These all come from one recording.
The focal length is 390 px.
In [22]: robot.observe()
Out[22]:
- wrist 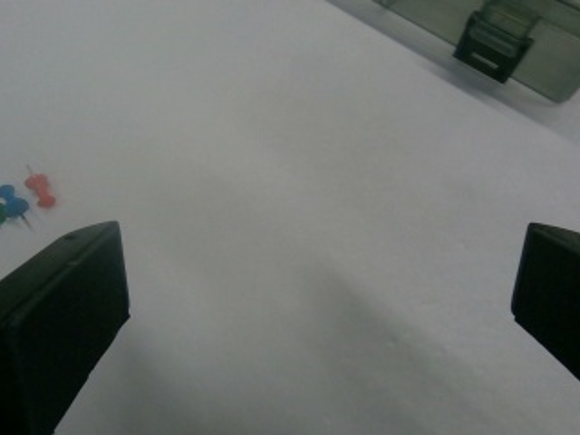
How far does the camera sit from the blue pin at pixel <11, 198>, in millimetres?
Its depth is about 164 millimeters.

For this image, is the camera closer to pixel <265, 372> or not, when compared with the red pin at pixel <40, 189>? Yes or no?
Yes

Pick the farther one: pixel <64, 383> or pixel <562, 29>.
That would be pixel <562, 29>.

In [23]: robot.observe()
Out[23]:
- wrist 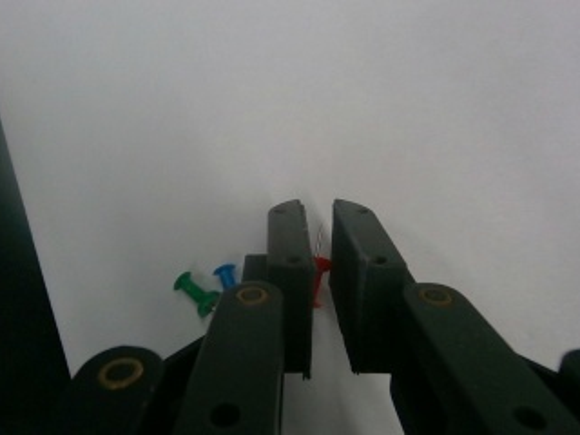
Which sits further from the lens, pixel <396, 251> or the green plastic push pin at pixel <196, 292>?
I'd go with the green plastic push pin at pixel <196, 292>.

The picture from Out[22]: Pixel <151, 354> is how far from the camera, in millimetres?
The camera is 143 millimeters from pixel <151, 354>.

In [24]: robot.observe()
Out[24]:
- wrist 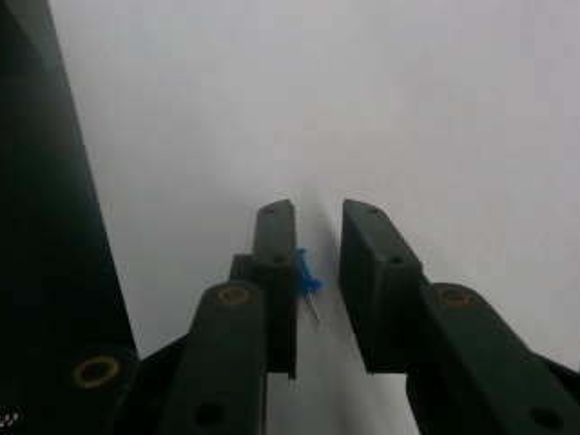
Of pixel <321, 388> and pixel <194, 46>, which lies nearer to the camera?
Pixel <321, 388>, by the look of it.

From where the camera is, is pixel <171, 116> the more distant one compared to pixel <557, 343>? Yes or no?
Yes

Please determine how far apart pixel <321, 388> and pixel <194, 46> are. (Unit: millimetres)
123 millimeters or so.

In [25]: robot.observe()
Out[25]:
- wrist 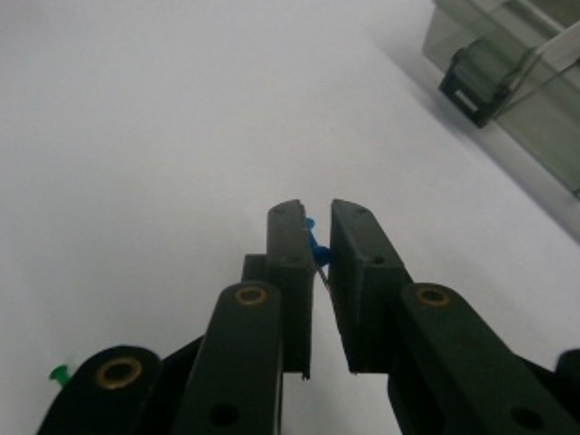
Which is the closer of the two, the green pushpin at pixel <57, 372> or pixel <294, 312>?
Pixel <294, 312> is closer to the camera.

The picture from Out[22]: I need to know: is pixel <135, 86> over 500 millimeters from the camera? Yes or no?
No

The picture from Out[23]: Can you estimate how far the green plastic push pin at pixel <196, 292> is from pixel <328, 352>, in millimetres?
Approximately 43 millimeters.

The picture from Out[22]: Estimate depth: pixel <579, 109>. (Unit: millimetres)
Maybe 176 millimeters.

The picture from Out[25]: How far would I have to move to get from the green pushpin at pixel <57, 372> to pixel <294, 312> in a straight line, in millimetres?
Best guess: 125 millimeters.

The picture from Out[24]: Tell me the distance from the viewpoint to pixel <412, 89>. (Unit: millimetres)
Estimated at 132 millimeters.

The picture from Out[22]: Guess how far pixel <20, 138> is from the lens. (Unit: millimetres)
The depth is 183 millimeters.

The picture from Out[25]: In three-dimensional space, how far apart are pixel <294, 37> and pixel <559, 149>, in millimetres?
Roughly 131 millimeters.

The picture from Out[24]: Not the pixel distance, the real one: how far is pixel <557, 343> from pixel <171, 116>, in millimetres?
They're about 140 millimeters apart.

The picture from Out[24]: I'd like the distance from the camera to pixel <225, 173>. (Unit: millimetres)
Roughly 131 millimeters.

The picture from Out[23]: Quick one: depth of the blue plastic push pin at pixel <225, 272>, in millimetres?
It's roughly 118 millimeters from the lens.

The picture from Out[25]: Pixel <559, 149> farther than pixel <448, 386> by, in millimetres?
My estimate is 100 millimeters.

